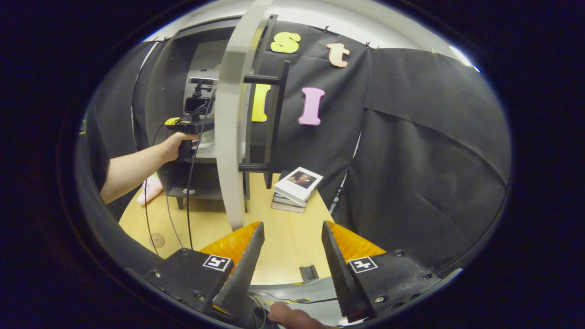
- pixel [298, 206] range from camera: 65.0 cm
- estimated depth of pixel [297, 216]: 63.5 cm
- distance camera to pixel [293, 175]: 76.7 cm
